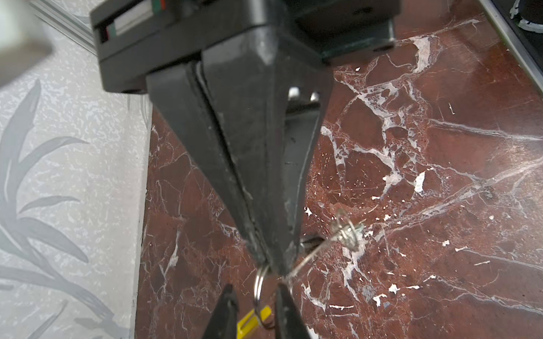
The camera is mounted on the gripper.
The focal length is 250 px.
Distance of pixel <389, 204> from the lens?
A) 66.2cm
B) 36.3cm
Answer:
B
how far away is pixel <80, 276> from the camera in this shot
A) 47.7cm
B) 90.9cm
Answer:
A
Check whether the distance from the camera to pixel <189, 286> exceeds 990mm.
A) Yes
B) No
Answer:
B
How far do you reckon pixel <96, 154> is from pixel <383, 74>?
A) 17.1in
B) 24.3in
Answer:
B
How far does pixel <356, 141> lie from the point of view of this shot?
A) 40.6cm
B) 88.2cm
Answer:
A
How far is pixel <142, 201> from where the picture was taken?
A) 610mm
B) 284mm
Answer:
A
